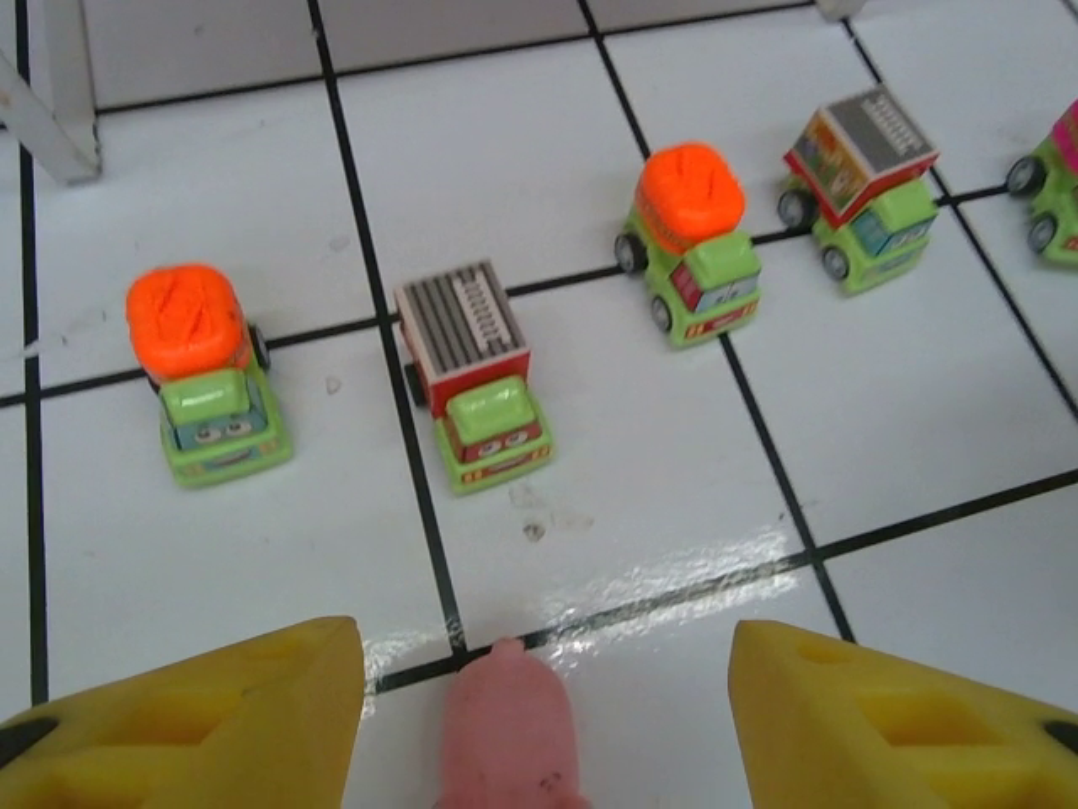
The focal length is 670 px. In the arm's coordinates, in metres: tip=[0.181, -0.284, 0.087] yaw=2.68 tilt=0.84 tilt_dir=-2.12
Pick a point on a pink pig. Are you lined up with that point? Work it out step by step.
Pink pig: at (507, 733)
Going straight down, the gripper lands at: (516, 658)
Error right in the picture ≈ -0.003 m
Error up in the picture ≈ -0.015 m
Picture right, in the arm's axes = (cos(yaw), sin(yaw)) = (cos(2.68), sin(2.68)) = (-0.895, 0.445)
Picture up, in the arm's axes = (-sin(yaw), cos(yaw)) = (-0.445, -0.895)
Move = error right × picture right + error up × picture up = -0.003 × (-0.895, 0.445) + (-0.015) × (-0.445, -0.895) = (0.009, 0.012) m
New position = tip + move = (0.181, -0.284) + (0.009, 0.012) = (0.190, -0.272) m
Length of the move = √(0.009² + 0.012²) = 0.015 m
Lined up (within 0.02 m)? 0.015 < 0.02, so yes
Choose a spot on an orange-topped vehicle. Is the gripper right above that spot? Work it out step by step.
Orange-topped vehicle: at (679, 236)
Going straight down, the gripper lands at: (516, 658)
Error right in the picture ≈ 0.043 m
Error up in the picture ≈ 0.109 m
Picture right, in the arm's axes = (cos(yaw), sin(yaw)) = (cos(2.68), sin(2.68)) = (-0.895, 0.445)
Picture up, in the arm's axes = (-sin(yaw), cos(yaw)) = (-0.445, -0.895)
Move = error right × picture right + error up × picture up = 0.043 × (-0.895, 0.445) + 0.109 × (-0.445, -0.895) = (-0.087, -0.078) m
New position = tip + move = (0.181, -0.284) + (-0.087, -0.078) = (0.094, -0.362) m
Length of the move = √((-0.087)² + (-0.078)²) = 0.117 m
Lined up (within 0.02 m)? 0.117 ≥ 0.02, so no
